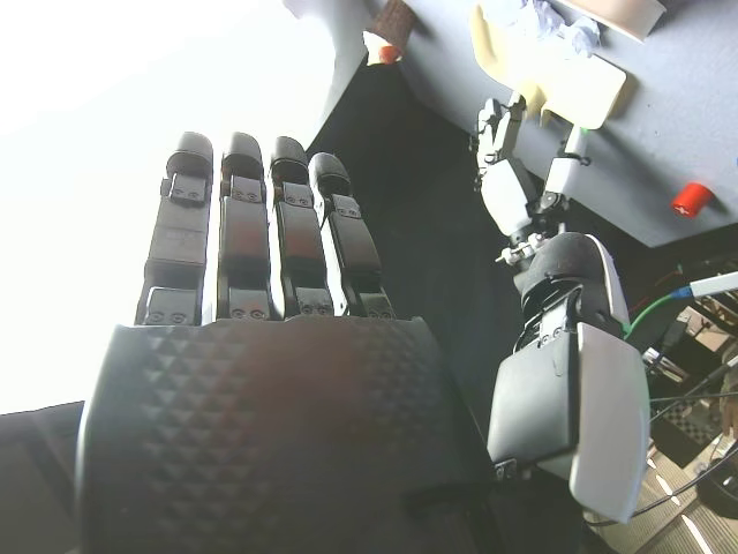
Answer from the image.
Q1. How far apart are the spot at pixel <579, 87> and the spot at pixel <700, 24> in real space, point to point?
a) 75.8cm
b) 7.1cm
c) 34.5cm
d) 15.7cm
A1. d) 15.7cm

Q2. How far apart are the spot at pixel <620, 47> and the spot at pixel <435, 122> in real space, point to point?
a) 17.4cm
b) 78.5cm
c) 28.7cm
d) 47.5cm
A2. d) 47.5cm

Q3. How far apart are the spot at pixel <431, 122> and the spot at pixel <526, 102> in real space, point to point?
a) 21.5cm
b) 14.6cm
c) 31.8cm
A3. c) 31.8cm

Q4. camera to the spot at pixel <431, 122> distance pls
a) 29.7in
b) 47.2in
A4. a) 29.7in

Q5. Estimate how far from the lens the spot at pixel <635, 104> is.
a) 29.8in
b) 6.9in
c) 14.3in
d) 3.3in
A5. c) 14.3in

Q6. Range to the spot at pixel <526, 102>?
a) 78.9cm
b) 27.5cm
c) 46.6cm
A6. c) 46.6cm

